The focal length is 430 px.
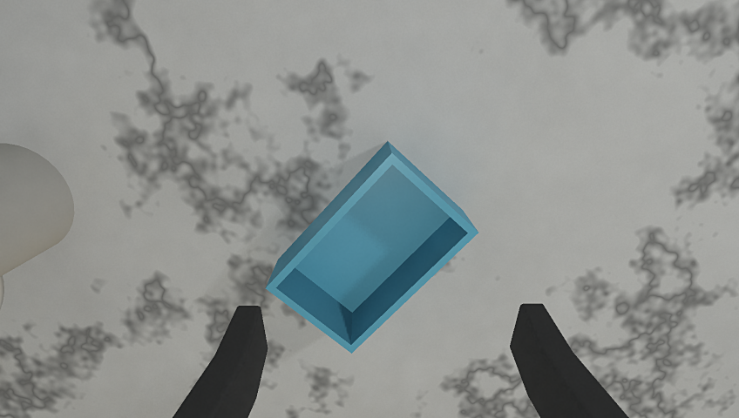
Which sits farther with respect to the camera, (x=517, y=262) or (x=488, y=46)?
(x=517, y=262)

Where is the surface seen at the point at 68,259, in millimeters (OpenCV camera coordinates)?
(-181, 30, 260)

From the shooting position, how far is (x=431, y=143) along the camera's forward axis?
0.24 meters

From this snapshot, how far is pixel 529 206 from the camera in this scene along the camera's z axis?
0.26 m

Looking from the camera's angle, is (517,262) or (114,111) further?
(517,262)

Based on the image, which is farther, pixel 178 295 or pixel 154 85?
pixel 178 295

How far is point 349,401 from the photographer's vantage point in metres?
0.30

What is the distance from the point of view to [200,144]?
24.0 centimetres

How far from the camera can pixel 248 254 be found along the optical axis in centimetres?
26.1

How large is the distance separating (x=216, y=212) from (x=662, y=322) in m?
0.29

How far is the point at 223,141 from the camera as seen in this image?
0.24 m

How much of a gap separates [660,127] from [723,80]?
3.9 cm

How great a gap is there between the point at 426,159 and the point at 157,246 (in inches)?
6.58

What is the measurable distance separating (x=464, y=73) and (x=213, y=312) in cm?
20.7

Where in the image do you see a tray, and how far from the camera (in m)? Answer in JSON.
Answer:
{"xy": [370, 249], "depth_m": 0.258}

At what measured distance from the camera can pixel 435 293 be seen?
0.27 m

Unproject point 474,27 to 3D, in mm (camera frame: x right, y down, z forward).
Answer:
(54, -94, 224)

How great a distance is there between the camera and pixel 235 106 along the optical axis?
9.23 inches
